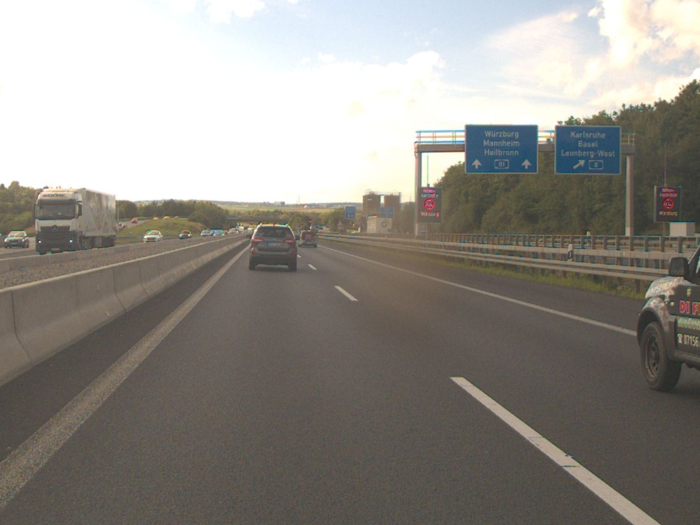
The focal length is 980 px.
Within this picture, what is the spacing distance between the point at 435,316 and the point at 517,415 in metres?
9.86

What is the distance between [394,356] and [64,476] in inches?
259

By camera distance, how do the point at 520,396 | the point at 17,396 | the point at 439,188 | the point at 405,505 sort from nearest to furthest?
the point at 405,505, the point at 17,396, the point at 520,396, the point at 439,188

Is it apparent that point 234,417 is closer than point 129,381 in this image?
Yes

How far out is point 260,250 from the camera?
35816 mm

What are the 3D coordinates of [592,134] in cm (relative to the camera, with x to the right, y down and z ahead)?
(1820, -920, 7478)

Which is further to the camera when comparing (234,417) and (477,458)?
(234,417)

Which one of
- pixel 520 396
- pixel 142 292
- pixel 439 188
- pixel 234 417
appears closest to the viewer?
pixel 234 417

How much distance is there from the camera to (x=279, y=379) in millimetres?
10015

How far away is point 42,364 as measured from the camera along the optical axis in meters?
10.7

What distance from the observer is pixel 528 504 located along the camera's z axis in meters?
5.70

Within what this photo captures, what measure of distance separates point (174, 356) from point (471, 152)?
64.0 metres

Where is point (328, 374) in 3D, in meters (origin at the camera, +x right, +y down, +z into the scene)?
(-0.23, 1.14, 10.60)

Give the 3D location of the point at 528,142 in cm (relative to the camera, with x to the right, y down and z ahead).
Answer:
(1340, -860, 7446)

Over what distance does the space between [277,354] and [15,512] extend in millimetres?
7023

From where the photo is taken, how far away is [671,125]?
7968cm

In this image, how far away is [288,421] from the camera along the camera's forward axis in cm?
797

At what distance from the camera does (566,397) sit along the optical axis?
9556mm

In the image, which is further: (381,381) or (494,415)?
(381,381)

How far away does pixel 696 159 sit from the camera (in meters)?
74.7

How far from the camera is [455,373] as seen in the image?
425 inches

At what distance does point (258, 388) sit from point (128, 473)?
3376mm

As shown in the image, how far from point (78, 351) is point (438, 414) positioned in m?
5.35
